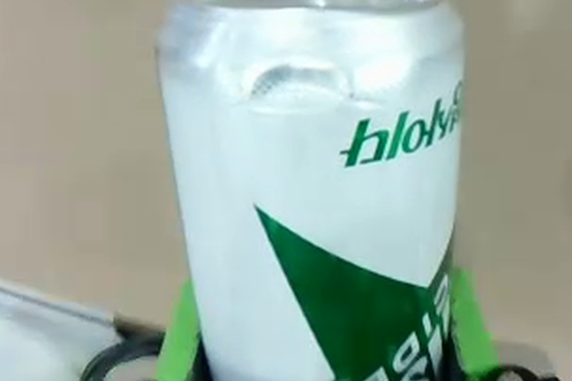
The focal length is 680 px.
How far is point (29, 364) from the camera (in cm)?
48.0
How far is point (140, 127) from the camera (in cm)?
25.7
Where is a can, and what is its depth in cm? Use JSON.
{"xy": [312, 82], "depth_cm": 8.8}
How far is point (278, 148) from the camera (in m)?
0.09
